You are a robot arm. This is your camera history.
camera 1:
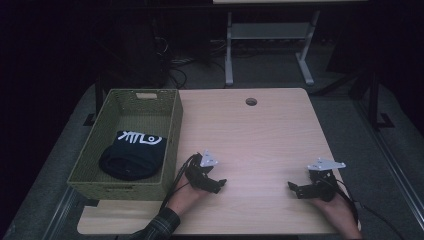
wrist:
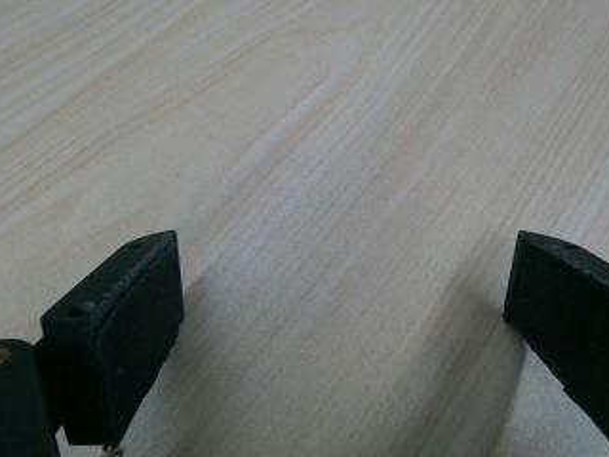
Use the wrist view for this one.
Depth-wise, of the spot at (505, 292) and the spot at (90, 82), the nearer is the spot at (505, 292).
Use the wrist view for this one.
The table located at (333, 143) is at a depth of 12.6 centimeters.
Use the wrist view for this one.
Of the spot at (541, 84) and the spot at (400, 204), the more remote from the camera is the spot at (541, 84).
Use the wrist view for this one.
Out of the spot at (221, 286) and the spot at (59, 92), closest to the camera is the spot at (221, 286).
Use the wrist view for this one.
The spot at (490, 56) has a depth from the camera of 14.3 centimeters.
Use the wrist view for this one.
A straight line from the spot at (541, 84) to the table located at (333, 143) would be 7.5 centimeters long.
